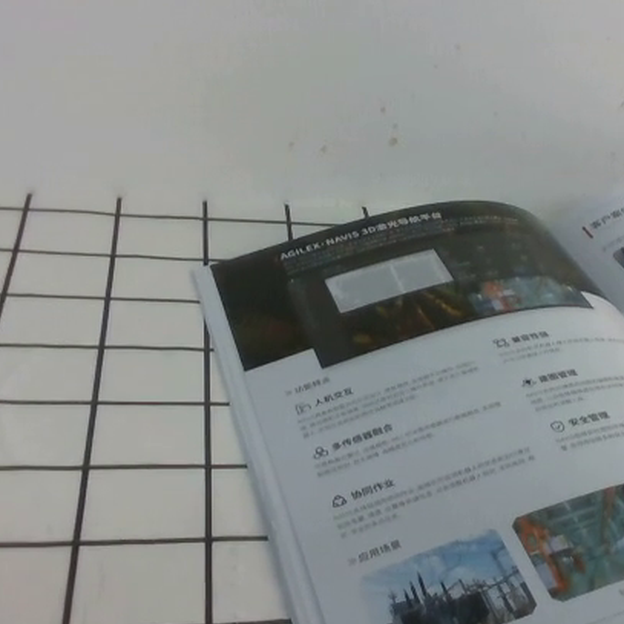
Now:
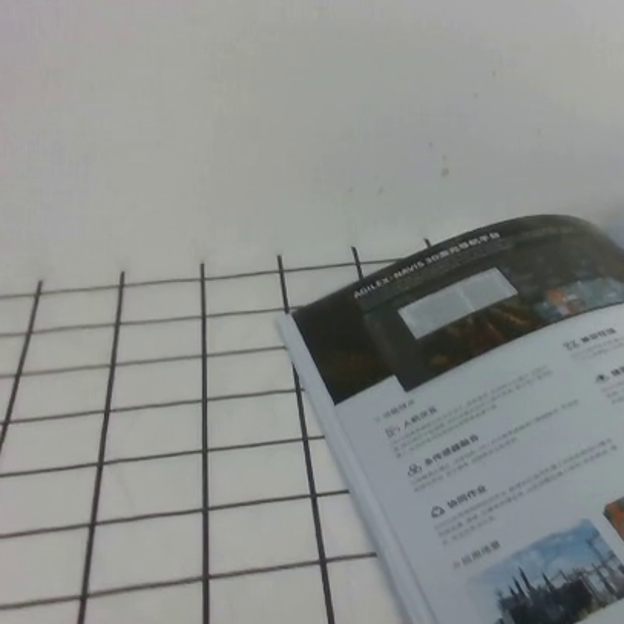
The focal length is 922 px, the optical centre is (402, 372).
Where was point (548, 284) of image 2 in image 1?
[485, 275]
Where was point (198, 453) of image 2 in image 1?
[87, 404]
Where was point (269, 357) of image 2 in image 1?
[179, 310]
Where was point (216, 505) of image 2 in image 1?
[99, 464]
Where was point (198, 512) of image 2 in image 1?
[77, 470]
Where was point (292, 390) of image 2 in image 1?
[200, 349]
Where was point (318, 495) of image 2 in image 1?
[213, 467]
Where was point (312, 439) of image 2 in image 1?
[214, 405]
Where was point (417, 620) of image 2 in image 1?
[302, 614]
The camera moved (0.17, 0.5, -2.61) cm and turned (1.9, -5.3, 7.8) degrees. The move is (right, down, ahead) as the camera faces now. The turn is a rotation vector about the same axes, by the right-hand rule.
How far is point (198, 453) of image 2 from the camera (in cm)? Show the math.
In image 1: (87, 404)
Lens distortion: small
Without the rotation = (87, 404) rotated by (-1.9, 5.3, -7.8) degrees = (188, 469)
Disparity in y = 469 - 453 = 16 px
Pixels from centre = 469 - 372 = 97 px
Depth = (focal length * move down - pixels from centre * move ahead) / disparity = (922 * 0.5 - 97 * (-2.61)) / 16 = (461 - (-253.17)) / 16 = 714.17 / 16 = 44.6 cm
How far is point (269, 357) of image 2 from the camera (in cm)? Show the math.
In image 1: (179, 310)
Lens distortion: small
Without the rotation = (179, 310) rotated by (-1.9, 5.3, -7.8) degrees = (263, 366)
Disparity in y = 366 - 357 = 9 px, too small to triangulate
Estimated depth ≈ 50.3 cm
